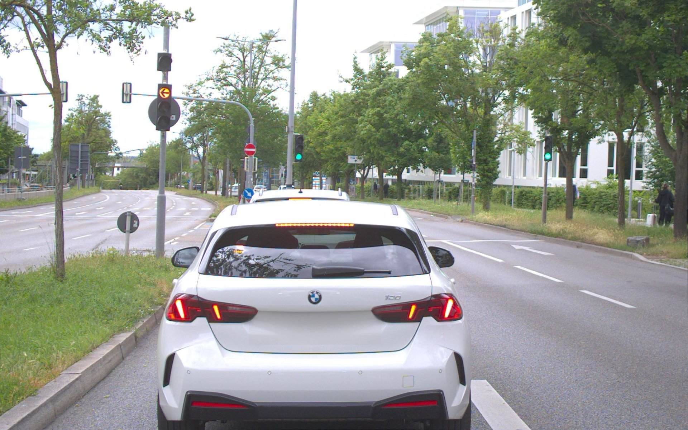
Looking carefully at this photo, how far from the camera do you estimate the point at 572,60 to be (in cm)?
3960

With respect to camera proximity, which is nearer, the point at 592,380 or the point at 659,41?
the point at 592,380

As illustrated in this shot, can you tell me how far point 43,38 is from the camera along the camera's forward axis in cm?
1597

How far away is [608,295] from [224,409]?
520 inches

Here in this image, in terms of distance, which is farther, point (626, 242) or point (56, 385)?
point (626, 242)

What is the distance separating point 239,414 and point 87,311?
6656 millimetres

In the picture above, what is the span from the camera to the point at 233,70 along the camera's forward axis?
77863mm

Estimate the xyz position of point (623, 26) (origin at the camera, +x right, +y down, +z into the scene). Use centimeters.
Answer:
(761, -493, 3316)

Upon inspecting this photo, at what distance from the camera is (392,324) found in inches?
257

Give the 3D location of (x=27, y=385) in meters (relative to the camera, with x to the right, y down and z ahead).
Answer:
(-2.13, 1.17, 8.30)

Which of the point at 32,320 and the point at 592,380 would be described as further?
the point at 32,320

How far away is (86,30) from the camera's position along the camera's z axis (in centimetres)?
1559

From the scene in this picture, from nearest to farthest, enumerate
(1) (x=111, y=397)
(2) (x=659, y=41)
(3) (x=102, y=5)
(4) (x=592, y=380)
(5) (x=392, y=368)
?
(5) (x=392, y=368), (1) (x=111, y=397), (4) (x=592, y=380), (3) (x=102, y=5), (2) (x=659, y=41)

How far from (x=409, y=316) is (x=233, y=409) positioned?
106 centimetres

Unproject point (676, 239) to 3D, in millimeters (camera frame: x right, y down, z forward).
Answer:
(9452, 798, 34661)

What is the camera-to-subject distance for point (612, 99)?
37.7 m

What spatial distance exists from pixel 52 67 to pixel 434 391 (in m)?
10.7

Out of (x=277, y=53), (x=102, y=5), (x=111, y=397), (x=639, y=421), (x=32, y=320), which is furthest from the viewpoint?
(x=277, y=53)

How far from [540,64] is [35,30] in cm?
2449

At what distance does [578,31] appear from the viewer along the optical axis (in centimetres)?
3360

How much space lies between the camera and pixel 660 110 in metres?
38.3

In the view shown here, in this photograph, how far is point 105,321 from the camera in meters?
12.2

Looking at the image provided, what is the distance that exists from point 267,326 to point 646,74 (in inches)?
1159
